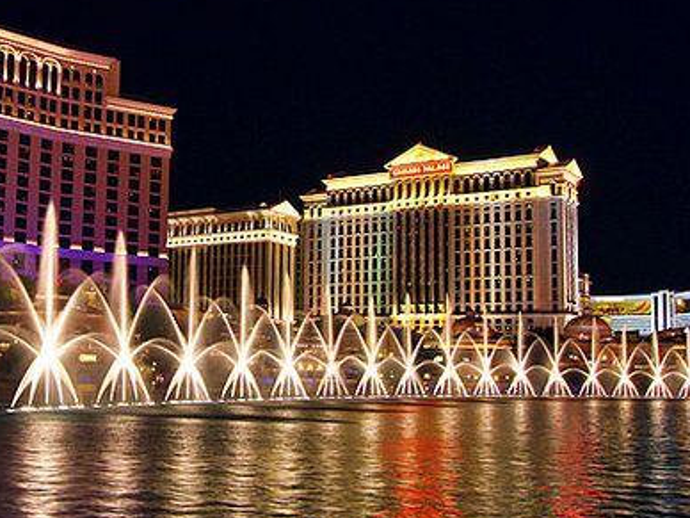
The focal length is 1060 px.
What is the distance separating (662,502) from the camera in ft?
82.8

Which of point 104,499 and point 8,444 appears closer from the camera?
point 104,499

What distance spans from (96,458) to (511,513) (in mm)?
13991

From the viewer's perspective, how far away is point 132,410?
2322 inches

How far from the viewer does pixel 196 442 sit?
38.0m

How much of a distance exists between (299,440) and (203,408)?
24.8 metres

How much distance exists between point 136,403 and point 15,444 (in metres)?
33.4

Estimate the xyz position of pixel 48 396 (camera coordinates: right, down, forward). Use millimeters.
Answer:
(-20203, 9376, 71130)

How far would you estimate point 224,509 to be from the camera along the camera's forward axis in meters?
21.7

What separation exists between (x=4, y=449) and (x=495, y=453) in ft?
54.2

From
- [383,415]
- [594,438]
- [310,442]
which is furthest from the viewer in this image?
[383,415]

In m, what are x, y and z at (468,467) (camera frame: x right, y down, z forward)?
(3.62, 6.15, 31.88)

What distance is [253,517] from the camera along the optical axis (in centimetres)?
2082

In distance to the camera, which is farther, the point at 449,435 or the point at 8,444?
the point at 449,435

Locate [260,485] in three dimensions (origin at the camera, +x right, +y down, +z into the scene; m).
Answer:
(-2.07, 5.50, 25.87)

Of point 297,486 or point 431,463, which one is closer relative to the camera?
point 297,486

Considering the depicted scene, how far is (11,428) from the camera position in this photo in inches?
1661

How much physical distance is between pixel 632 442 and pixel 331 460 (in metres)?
17.6

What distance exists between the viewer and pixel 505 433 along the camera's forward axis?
4838 cm

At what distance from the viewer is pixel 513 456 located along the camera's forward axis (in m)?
36.1

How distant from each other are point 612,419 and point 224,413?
23.9 m

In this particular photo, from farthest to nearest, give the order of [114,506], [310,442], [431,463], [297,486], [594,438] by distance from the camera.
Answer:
[594,438], [310,442], [431,463], [297,486], [114,506]

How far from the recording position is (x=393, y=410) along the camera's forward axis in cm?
6791
